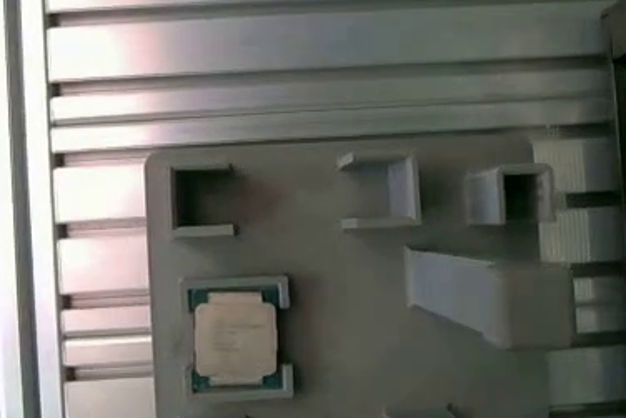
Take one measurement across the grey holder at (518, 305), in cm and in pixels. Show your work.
Physical span ≈ 2.8 cm
Edges: (484, 338), (493, 262)
Span in pixels = sqrt((493 - 484)^2 + (338 - 262)^2) = 77 px
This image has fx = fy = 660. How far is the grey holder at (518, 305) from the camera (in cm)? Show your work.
Distance from the camera = focal length * physical span / span in pixels = 660 * 2.8 / 77 = 24.0 cm
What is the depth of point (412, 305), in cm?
36.4
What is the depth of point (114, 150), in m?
0.37
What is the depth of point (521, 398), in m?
0.36
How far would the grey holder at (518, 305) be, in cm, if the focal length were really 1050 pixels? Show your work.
Distance from the camera = focal length * physical span / span in pixels = 1050 * 2.8 / 77 = 38.2 cm
